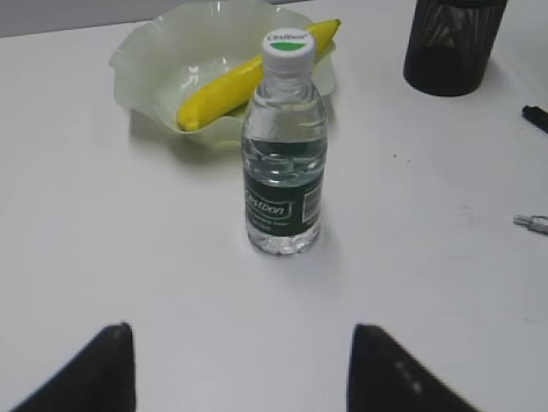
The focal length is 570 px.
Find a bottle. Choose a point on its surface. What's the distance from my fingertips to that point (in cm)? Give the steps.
Where the fingertips would meet: pixel (239, 379), depth ~ 12.0 cm
Bottle: pixel (285, 129), depth ~ 35.2 cm
Ahead = object depth - fingertip depth = 35.2 - 12.0 = 23.2 cm
Right of the fingertips ~ 3.4 cm
Down from the fingertips ~ -8.6 cm
Distance = sqrt(ahead**2 + right**2 + down**2) = sqrt(23.2**2 + 3.4**2 + (-8.6)**2) = 25.0 cm
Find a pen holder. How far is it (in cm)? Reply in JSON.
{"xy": [457, 23], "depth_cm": 51.5}
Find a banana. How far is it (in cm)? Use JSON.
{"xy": [231, 88], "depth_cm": 53.6}
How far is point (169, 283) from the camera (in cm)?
42.7
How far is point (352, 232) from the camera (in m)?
0.45
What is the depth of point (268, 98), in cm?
34.8
